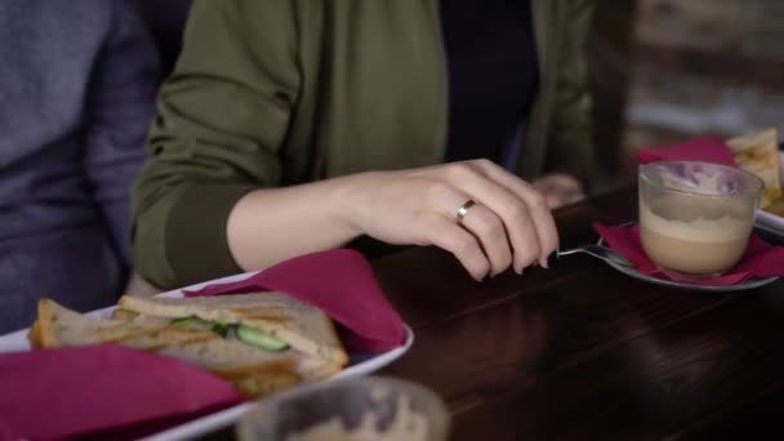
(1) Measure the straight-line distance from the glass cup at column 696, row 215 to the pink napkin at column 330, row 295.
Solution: 26.4 cm
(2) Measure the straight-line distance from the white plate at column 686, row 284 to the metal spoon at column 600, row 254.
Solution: 6.7 cm
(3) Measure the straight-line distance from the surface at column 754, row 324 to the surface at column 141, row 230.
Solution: 47.9 cm
